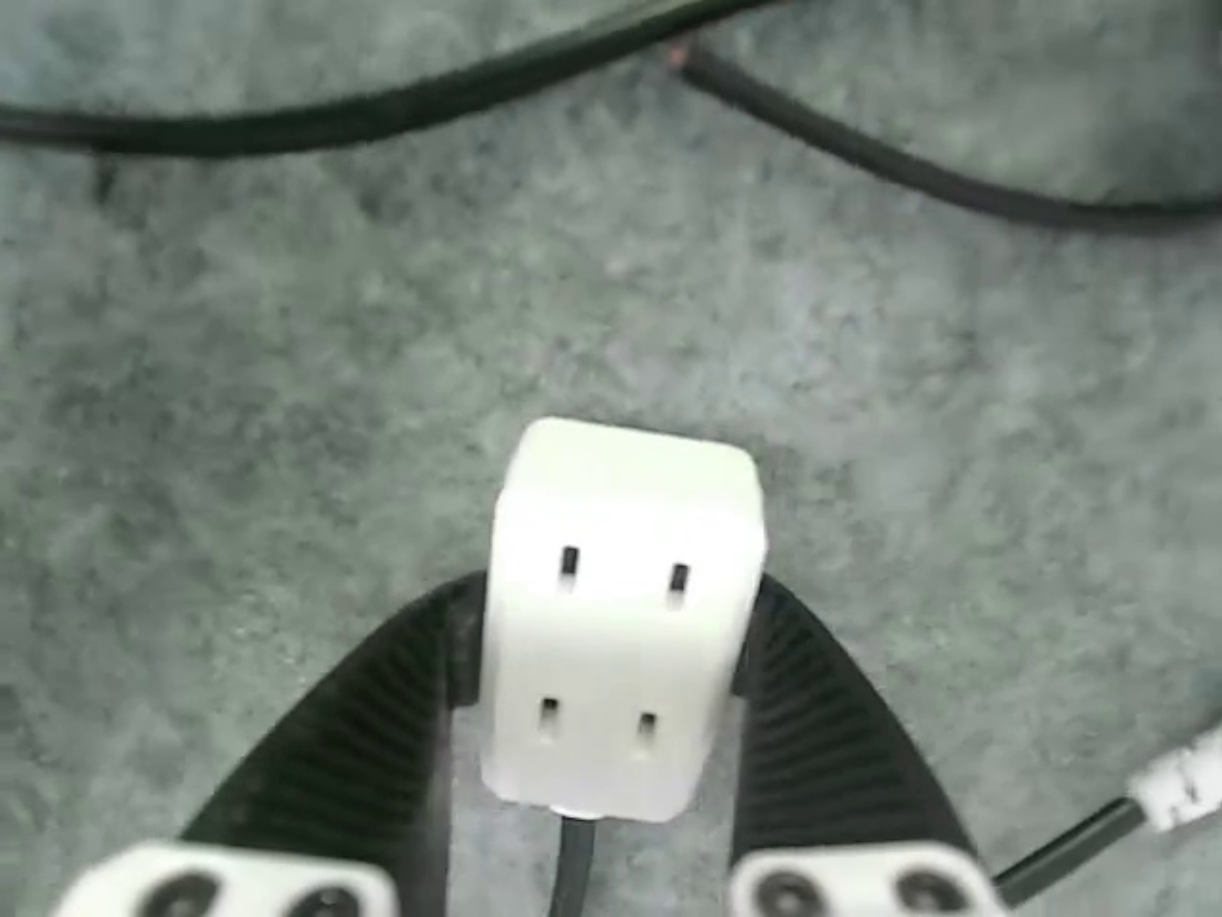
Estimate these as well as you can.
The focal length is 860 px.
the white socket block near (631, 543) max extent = 0.055 m
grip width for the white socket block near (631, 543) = 0.032 m
